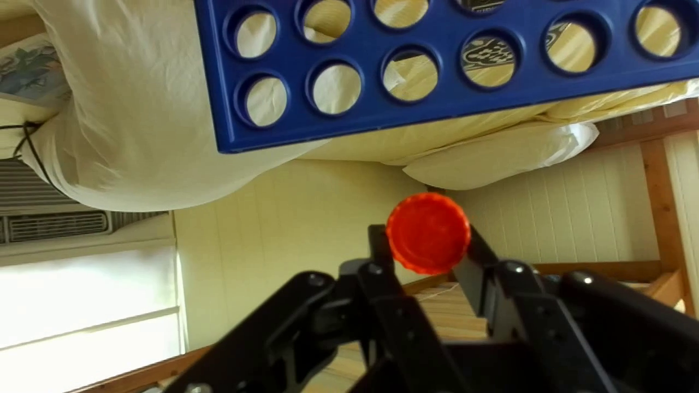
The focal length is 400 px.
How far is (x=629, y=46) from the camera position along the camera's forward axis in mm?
163

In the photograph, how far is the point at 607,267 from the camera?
1614 mm

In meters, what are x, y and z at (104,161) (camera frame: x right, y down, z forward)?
(-0.295, -0.045, 0.478)

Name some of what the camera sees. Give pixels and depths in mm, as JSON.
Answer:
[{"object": "orange chip", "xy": [429, 233], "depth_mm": 150}]

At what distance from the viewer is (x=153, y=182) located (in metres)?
0.53

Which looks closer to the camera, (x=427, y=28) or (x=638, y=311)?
(x=638, y=311)

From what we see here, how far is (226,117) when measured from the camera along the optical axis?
18.7 cm

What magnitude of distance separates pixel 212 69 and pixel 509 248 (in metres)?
1.96

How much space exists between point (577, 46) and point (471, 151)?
2.478 feet

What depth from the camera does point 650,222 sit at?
1.49 meters

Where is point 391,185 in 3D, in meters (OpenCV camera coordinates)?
(0.202, -0.067, 2.028)

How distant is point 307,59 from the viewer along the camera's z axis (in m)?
0.18

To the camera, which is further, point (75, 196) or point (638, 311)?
point (75, 196)

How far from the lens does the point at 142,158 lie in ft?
1.57

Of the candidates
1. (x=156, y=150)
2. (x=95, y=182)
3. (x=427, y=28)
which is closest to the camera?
(x=427, y=28)

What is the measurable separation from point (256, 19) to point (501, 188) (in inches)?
66.01

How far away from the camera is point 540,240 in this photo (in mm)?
1818

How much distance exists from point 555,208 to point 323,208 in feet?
3.32
